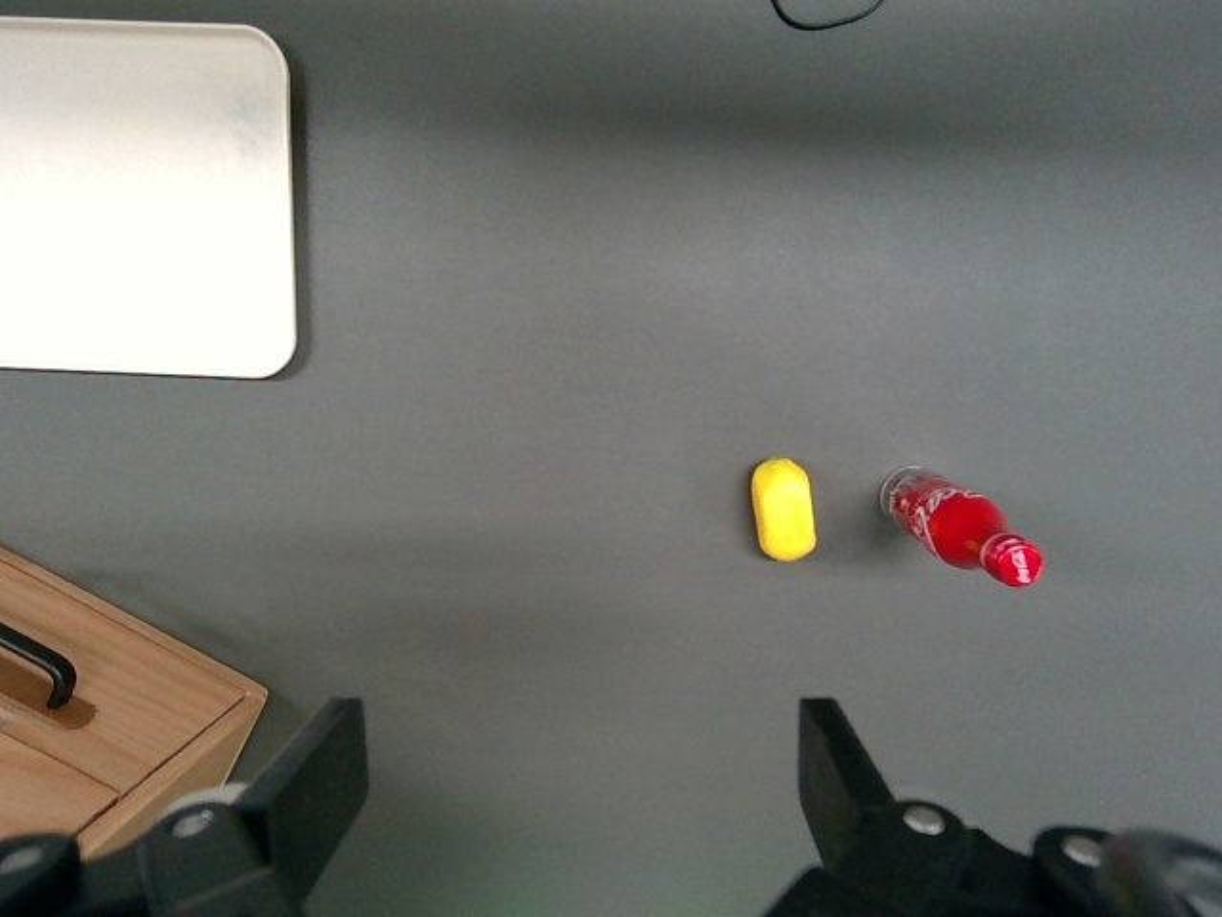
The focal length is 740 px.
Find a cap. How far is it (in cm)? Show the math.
Location: (1014, 562)
Opposite edges: (1001, 582), (1023, 538)
Apparent size = √((1023 − 1001)² + (582 − 538)²) = 49 px
True size ≈ 2.8 cm
Distance = focal length × true size ÷ apparent size = 740 × 2.8 ÷ 49 = 42.3 cm
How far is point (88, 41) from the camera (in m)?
0.561
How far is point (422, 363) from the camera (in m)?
0.592
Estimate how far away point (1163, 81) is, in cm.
54.4
